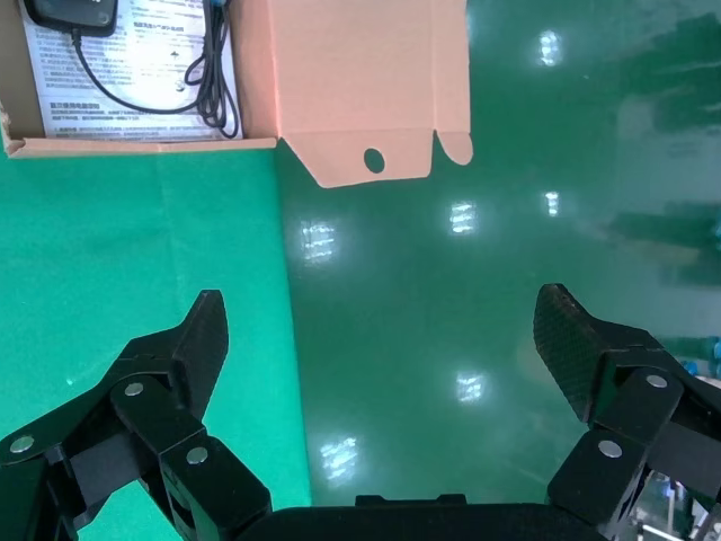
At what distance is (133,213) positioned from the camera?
1.221 feet

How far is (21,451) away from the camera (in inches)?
3.27

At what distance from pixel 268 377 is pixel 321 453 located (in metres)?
0.12

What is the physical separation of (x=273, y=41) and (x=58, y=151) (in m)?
0.18

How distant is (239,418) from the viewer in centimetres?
45.3

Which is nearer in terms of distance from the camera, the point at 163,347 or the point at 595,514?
the point at 595,514

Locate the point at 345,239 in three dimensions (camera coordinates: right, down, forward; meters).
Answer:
(-0.016, -0.033, 0.520)

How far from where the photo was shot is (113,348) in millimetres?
371

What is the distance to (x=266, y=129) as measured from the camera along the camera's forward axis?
400mm

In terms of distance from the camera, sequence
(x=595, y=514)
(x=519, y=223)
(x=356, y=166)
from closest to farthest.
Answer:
(x=595, y=514) < (x=356, y=166) < (x=519, y=223)

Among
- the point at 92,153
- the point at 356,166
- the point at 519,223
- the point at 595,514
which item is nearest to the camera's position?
the point at 595,514

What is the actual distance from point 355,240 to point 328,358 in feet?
0.43

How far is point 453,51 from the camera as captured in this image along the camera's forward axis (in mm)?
514

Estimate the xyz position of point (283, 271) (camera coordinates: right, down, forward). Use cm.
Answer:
(-7.4, 0.1, 47.2)

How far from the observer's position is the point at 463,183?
64.9 cm

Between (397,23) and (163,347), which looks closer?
(163,347)

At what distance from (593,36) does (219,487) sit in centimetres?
98.4

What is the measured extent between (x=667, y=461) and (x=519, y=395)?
0.76m

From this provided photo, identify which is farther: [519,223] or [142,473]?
[519,223]

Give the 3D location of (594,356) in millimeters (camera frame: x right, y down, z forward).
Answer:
(55, 20, 116)

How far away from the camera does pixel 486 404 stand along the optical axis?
0.75 m

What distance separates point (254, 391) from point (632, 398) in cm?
40.9

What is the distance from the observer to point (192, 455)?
0.262 ft
